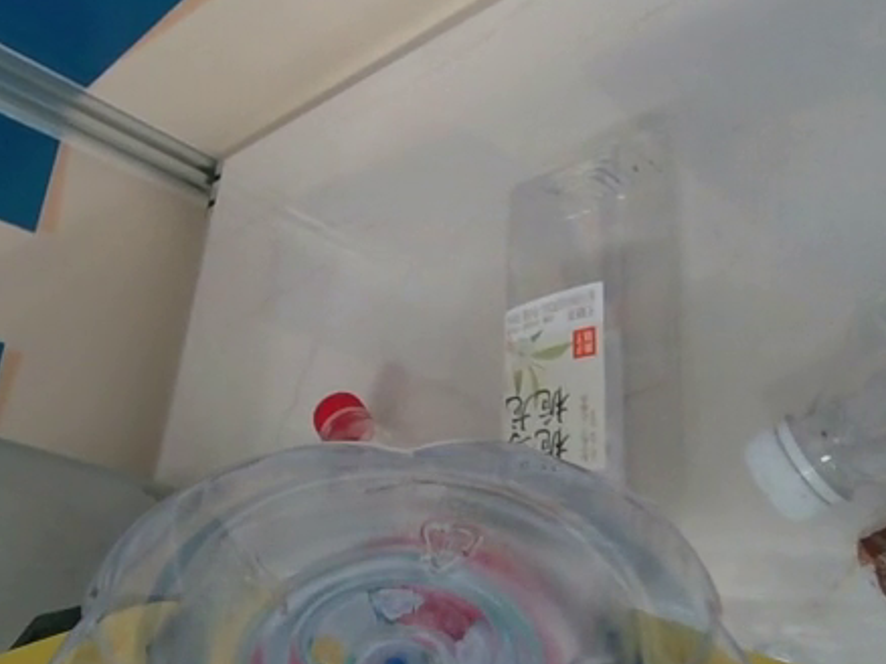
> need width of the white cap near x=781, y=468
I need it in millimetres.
roughly 17 mm
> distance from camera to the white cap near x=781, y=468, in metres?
roughly 0.258 m
